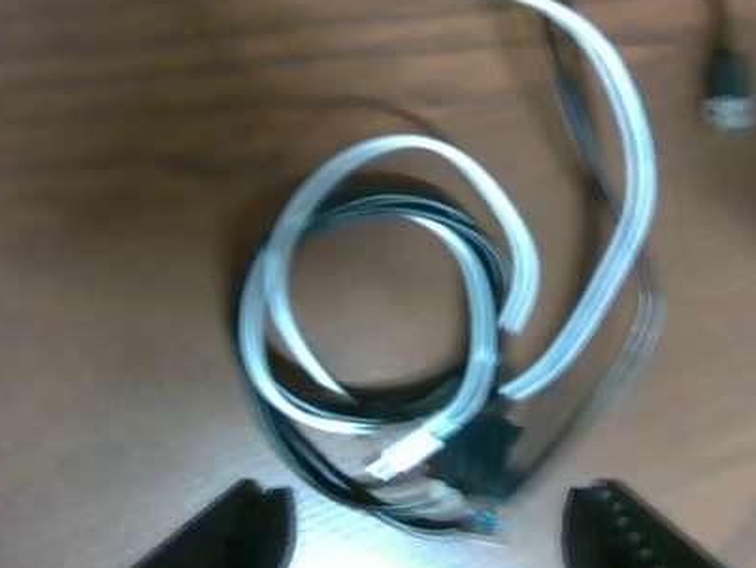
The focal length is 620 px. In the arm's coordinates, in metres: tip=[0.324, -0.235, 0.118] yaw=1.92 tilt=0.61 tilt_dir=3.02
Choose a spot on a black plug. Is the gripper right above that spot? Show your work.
Black plug: at (730, 106)
Spot straight below the gripper: (319, 423)
Error right in the picture ≈ 0.177 m
Error up in the picture ≈ 0.135 m
Picture right, in the arm's axes = (cos(yaw), sin(yaw)) = (cos(1.92), sin(1.92)) = (-0.342, 0.940)
Picture up, in the arm's axes = (-sin(yaw), cos(yaw)) = (-0.940, -0.342)
Move = error right * picture right + error up * picture up = 0.177 * (-0.342, 0.940) + 0.135 * (-0.940, -0.342) = (-0.187, 0.120) m
Goal = tip + move = (0.324, -0.235) + (-0.187, 0.120) = (0.137, -0.115) m
Length of the move = sqrt((-0.187)^2 + 0.120^2) = 0.222 m
Lined up (within 0.02 m)? 0.222 >= 0.02, so no
